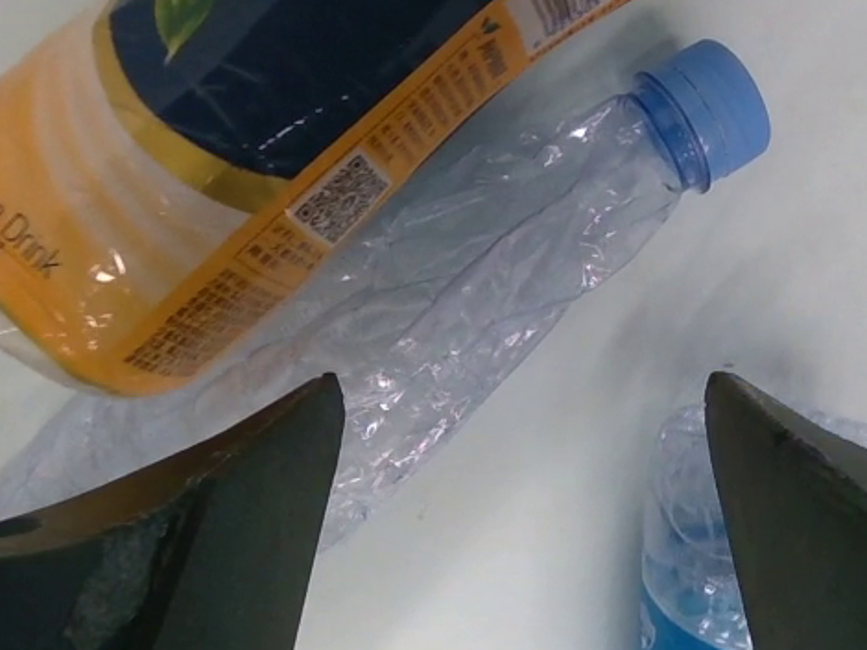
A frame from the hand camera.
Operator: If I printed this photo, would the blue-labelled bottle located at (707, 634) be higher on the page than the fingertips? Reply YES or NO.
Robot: NO.
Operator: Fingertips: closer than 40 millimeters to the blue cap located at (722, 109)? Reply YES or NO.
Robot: NO.
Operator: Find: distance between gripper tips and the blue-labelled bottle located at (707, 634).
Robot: ~76 millimeters.
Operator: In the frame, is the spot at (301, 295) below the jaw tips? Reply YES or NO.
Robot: NO.
